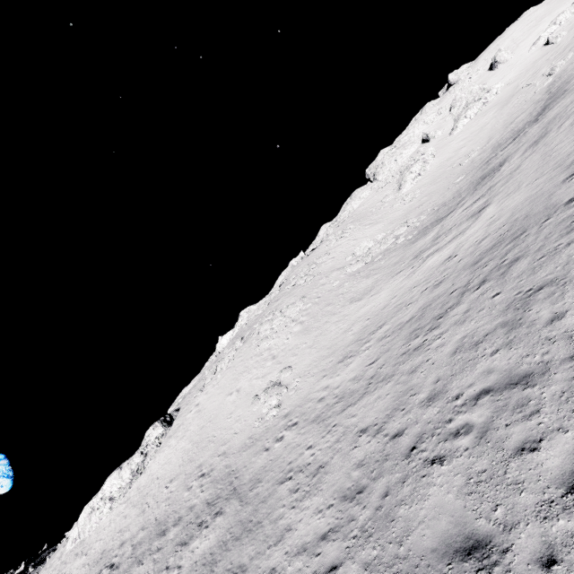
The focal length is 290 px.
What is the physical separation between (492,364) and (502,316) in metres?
2.34

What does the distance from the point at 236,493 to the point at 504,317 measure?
15323mm

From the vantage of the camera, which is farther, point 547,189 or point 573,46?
point 573,46

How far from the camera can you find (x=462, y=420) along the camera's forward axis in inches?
315

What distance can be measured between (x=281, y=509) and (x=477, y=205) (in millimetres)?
23602

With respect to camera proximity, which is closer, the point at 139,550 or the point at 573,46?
the point at 139,550

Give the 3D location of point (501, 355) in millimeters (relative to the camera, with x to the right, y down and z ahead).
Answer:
(6490, 2073, 8672)

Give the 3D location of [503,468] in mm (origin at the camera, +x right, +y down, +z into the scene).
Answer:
(4631, 3883, 6137)

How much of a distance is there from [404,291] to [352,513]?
47.3 ft

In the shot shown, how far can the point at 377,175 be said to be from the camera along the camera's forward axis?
6688cm

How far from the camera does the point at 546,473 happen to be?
17.9ft

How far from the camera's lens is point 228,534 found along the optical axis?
13.0m

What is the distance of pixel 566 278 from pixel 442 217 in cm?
2008

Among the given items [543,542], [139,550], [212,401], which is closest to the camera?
[543,542]

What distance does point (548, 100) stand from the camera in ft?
104

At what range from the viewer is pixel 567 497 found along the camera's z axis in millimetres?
4957

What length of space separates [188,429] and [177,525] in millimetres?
13395

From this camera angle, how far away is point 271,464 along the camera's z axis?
49.9 feet

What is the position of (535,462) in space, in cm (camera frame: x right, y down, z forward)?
(499, 351, 575)

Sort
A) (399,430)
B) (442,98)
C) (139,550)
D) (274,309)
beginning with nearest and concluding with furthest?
(399,430)
(139,550)
(274,309)
(442,98)

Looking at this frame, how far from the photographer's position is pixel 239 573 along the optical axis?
1035cm

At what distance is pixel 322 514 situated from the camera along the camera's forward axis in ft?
31.3

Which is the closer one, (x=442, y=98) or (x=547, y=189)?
(x=547, y=189)
